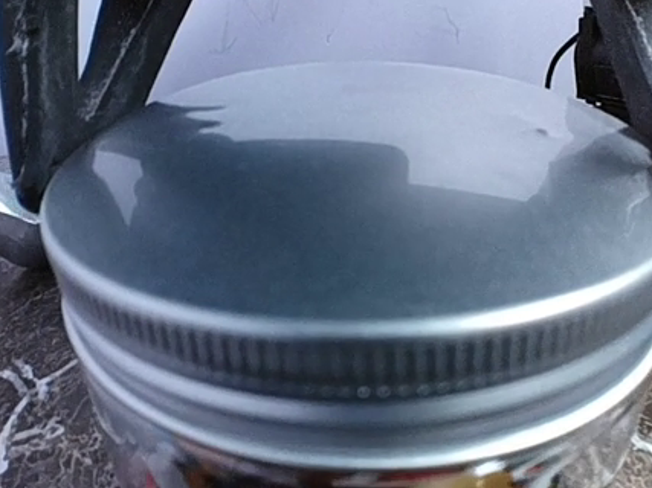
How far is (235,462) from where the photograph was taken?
0.043 metres

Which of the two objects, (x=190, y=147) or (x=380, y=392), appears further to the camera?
(x=190, y=147)

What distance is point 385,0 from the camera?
555 millimetres

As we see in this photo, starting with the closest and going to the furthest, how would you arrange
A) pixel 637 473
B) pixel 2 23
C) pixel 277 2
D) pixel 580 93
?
pixel 2 23 < pixel 637 473 < pixel 580 93 < pixel 277 2

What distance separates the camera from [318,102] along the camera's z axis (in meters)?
0.075

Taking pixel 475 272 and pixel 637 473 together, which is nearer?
pixel 475 272

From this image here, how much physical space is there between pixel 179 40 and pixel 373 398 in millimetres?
614

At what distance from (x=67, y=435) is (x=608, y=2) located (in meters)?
0.198

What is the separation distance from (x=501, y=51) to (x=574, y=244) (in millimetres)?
612

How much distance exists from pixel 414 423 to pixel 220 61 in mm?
602

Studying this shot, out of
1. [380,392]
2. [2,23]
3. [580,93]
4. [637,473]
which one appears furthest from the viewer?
[580,93]

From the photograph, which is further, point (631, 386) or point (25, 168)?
point (25, 168)

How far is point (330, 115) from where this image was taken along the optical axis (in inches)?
2.77

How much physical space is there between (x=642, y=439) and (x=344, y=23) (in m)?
0.531

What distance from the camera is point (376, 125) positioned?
0.216 ft

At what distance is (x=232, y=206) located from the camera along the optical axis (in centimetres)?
5.1

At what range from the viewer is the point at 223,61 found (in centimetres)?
58.0

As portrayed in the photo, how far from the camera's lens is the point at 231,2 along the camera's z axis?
0.552 m

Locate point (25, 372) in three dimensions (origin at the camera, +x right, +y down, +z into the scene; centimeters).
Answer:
(-12.7, 5.3, 19.1)

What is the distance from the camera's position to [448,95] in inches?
2.94

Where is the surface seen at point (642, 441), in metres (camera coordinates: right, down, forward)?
(0.111, 0.070, 0.153)

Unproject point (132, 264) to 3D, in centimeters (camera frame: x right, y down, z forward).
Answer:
(-1.7, 0.2, 4.3)
